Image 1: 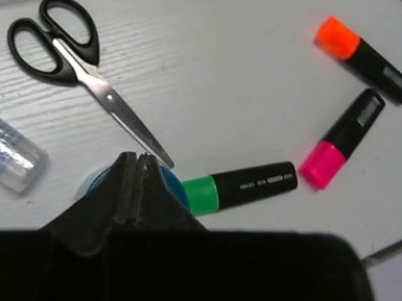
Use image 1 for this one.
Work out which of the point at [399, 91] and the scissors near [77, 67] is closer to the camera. the scissors near [77, 67]
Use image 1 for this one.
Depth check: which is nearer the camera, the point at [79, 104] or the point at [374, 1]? the point at [79, 104]
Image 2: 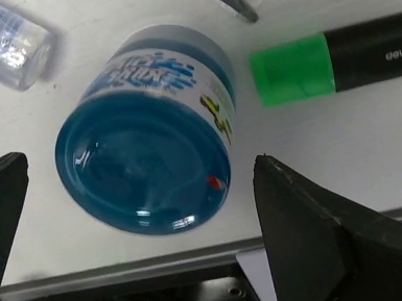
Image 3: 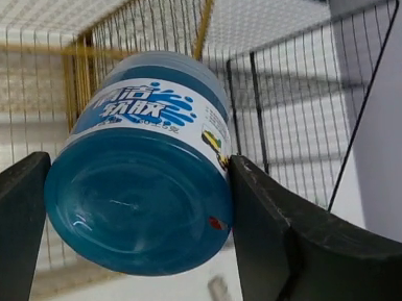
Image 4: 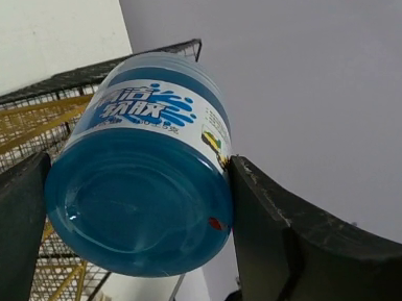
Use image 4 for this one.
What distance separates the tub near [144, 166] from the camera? ~12.2 centimetres
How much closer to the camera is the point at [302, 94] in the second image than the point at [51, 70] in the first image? 10.6 centimetres
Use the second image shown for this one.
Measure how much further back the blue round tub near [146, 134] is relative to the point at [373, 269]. ~6.4 centimetres
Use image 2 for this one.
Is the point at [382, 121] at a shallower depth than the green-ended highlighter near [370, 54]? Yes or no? no
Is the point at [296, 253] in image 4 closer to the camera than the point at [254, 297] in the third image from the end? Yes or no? yes
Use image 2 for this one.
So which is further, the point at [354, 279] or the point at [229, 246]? the point at [229, 246]
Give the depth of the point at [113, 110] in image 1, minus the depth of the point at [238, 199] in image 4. 17.4 centimetres
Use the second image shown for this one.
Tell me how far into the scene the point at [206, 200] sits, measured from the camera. ~14.8 centimetres
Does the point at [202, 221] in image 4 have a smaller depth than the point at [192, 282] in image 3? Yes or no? yes
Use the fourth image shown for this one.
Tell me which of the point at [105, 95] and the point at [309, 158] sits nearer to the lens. the point at [105, 95]
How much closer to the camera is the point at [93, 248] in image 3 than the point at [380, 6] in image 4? 64.4 centimetres
